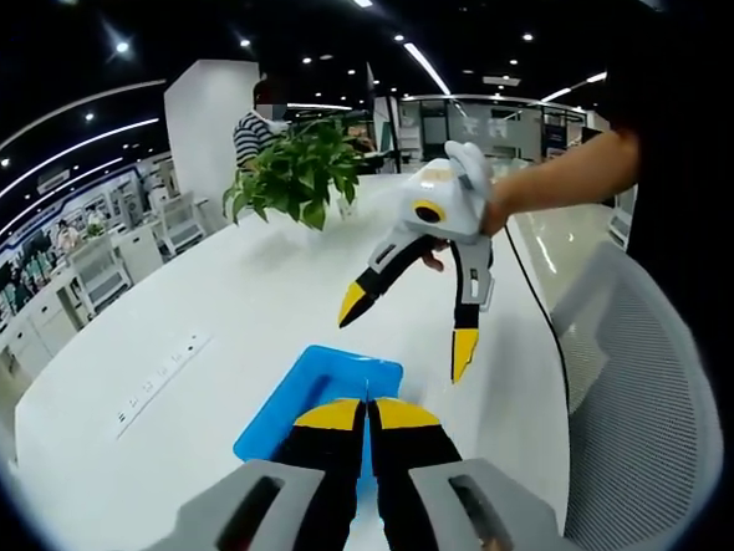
The potted plant @ (296, 168) and point (281, 437) sit about 0.544 m from each other.
The estimated depth of point (424, 214) from the camera is 0.213 m.
The distance between the camera and point (217, 427) comes out to 0.258 m.
